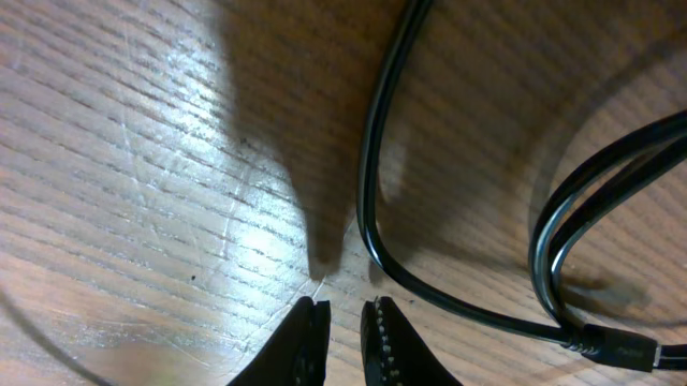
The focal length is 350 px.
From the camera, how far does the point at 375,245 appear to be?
3.67 inches

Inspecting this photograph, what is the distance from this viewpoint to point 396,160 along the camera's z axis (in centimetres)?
8.2

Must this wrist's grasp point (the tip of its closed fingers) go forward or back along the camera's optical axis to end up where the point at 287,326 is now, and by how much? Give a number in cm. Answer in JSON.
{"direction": "back", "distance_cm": 2.1}

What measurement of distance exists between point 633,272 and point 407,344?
0.289ft

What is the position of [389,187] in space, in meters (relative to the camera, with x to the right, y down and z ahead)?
(0.011, -0.002, 0.086)

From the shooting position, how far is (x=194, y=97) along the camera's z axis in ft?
0.235

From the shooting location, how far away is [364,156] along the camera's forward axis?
8.0cm

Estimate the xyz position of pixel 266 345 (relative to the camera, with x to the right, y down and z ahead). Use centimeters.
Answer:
(-1.5, 2.9, 6.7)

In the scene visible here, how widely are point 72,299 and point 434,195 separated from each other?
0.111m

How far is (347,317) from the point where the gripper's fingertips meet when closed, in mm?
21

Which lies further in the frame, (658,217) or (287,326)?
(658,217)

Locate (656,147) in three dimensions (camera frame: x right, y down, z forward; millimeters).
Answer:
(71, -11, 79)

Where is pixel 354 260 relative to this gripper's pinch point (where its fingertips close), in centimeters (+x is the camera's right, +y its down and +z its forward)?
(0.4, -1.5, 0.4)

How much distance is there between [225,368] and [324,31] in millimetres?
121

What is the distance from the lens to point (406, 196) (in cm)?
8.8

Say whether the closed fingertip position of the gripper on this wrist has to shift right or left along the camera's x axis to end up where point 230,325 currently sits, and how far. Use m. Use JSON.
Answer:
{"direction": "left", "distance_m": 0.037}

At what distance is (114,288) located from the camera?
103 millimetres

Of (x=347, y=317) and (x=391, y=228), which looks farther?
(x=347, y=317)

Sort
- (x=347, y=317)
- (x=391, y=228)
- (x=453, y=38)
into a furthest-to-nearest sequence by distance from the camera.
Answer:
1. (x=347, y=317)
2. (x=391, y=228)
3. (x=453, y=38)

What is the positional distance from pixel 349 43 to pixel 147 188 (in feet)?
0.191

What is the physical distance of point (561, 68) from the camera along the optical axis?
0.235 feet

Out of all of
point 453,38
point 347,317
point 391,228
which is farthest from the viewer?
point 347,317

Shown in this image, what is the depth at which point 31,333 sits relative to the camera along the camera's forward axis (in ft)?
0.372

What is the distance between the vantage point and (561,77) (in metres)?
0.073

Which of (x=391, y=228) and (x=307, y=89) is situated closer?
(x=307, y=89)

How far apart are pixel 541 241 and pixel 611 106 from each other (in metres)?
0.037
